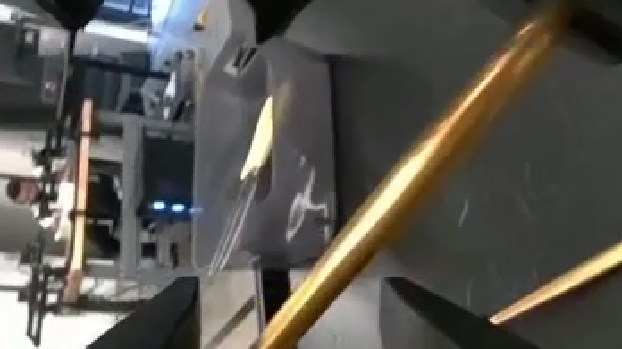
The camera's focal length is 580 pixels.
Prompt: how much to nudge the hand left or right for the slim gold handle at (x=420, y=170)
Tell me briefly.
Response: That's 1.9 cm to the right.

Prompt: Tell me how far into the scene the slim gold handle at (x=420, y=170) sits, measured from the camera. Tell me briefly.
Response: It's 9.1 cm away.

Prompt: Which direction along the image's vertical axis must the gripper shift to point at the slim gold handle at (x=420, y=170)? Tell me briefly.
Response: Direction: up.

